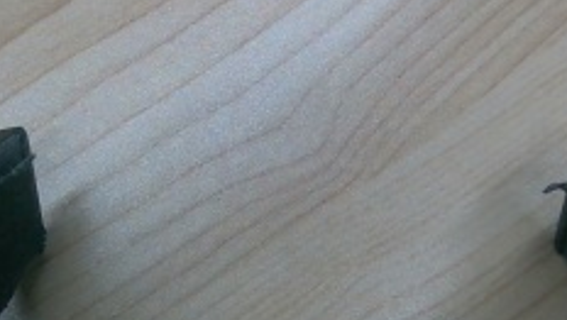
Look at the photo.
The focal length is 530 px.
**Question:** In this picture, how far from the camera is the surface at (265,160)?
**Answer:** Maybe 10.4 centimetres.

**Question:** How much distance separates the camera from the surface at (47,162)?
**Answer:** 10.2 centimetres.

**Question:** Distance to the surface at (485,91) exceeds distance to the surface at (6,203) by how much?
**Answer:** The surface at (485,91) sits 3.9 centimetres further back.

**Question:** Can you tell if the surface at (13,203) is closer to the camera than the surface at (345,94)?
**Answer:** yes

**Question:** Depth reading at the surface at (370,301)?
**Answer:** Estimated at 9.5 centimetres.

